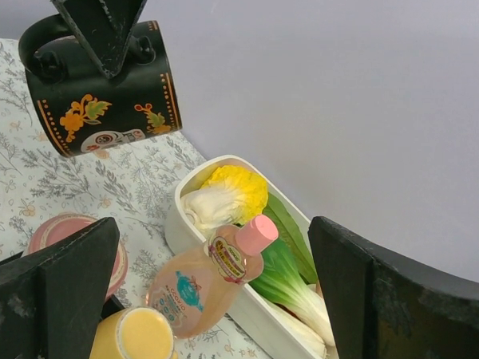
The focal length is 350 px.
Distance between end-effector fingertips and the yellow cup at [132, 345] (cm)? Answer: approx 19.0 centimetres
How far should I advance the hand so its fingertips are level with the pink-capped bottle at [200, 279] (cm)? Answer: Close to 7.0 centimetres.
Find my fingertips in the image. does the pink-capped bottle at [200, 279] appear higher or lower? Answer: The pink-capped bottle at [200, 279] is lower in the image.
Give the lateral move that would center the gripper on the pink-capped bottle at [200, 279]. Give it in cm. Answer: I'd say 1.4 centimetres left.
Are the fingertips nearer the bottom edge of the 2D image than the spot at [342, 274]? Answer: No.
